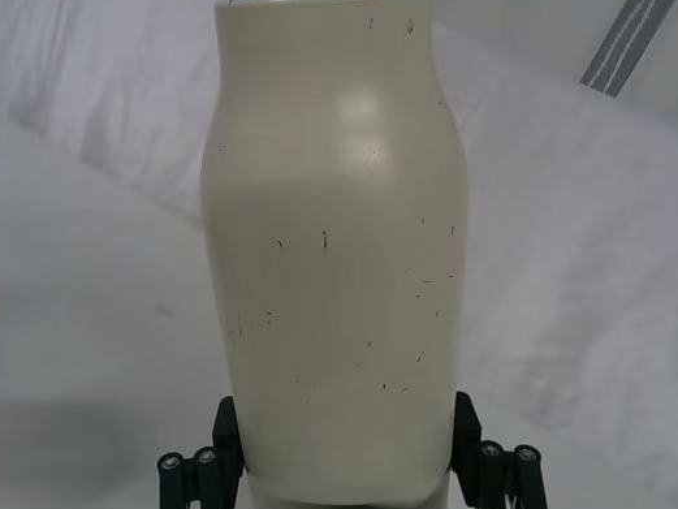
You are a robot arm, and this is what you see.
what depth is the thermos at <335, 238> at ~4.2 inches
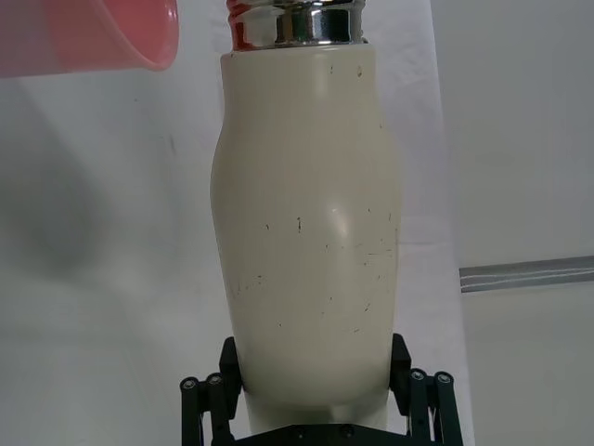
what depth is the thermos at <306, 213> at ~4.2 inches
